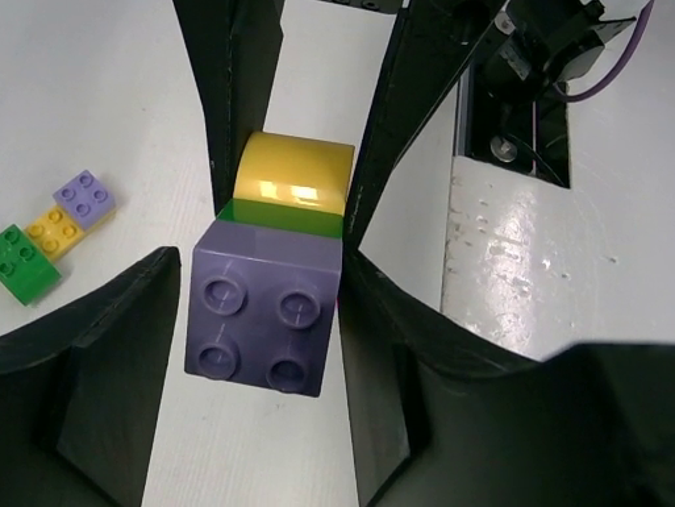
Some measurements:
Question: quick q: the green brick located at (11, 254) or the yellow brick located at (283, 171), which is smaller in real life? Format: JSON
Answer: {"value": "yellow brick"}

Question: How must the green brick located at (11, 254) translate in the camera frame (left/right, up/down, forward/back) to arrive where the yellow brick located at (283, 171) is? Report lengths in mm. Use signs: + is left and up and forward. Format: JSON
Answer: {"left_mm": -183, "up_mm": 45, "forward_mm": -208}

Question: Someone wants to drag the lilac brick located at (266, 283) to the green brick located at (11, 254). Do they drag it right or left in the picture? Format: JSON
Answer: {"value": "left"}

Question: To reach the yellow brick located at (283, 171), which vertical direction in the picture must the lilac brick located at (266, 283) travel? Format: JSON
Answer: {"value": "up"}

